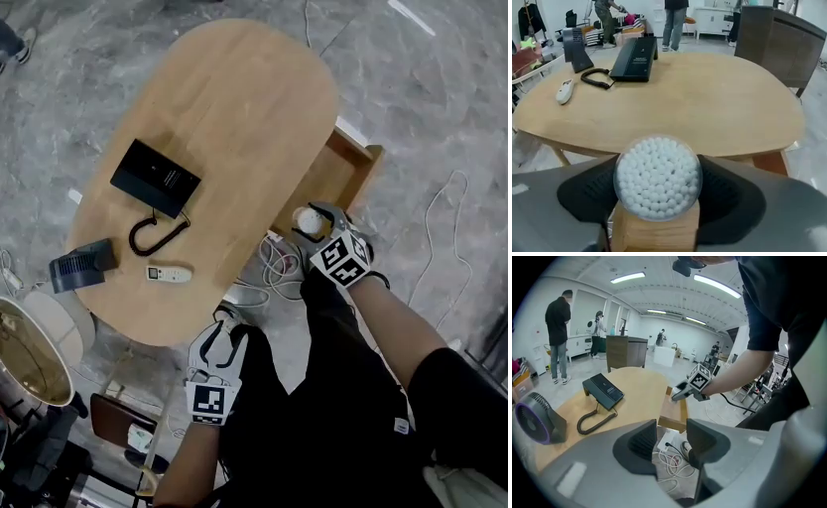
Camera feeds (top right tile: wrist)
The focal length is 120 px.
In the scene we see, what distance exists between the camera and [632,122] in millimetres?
234

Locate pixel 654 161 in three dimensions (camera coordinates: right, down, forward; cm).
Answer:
(-1.0, 2.6, 8.7)

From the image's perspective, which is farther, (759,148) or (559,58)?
(559,58)

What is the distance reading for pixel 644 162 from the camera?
87mm

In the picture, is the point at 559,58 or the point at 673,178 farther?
the point at 559,58

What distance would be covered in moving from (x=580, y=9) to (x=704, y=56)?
168.39 inches

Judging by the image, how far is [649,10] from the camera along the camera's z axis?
7.185ft

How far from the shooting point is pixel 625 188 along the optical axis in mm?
79

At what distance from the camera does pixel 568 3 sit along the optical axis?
1638 mm

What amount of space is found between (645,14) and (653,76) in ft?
11.173

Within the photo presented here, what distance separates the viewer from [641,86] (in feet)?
1.034

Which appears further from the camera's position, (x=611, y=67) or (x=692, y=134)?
(x=611, y=67)

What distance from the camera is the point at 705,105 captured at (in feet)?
0.873

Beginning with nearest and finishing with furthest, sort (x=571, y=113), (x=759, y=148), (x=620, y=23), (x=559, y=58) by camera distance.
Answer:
(x=759, y=148) < (x=571, y=113) < (x=559, y=58) < (x=620, y=23)

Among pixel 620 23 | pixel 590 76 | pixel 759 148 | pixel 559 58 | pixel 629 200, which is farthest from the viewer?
pixel 620 23

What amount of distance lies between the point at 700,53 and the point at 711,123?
16.76 inches

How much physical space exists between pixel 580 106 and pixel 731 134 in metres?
0.347

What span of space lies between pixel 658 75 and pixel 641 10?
3.432 m

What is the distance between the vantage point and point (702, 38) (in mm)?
2509

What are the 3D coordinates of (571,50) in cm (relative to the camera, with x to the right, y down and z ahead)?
(-37.9, -26.9, 31.3)

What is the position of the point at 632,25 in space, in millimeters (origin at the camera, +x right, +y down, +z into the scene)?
(-896, -2402, 2187)

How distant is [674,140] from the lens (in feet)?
0.306

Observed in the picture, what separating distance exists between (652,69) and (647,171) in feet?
1.245
